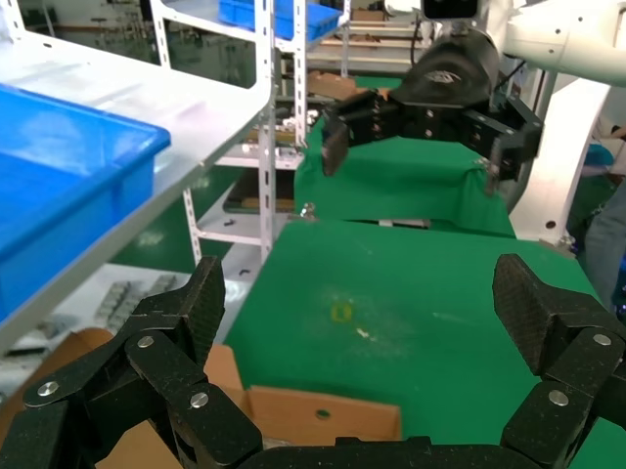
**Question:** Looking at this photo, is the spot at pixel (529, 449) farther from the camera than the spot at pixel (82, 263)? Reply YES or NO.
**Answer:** NO.

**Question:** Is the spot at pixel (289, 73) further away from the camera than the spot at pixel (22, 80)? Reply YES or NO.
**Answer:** YES.

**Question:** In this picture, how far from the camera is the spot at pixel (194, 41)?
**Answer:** Estimated at 216.1 inches.

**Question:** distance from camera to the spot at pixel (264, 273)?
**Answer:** Estimated at 30.1 inches.

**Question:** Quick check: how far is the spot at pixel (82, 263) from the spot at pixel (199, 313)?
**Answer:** It's about 9.4 inches.

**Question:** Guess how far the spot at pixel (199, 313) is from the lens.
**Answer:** Close to 5.0 inches.

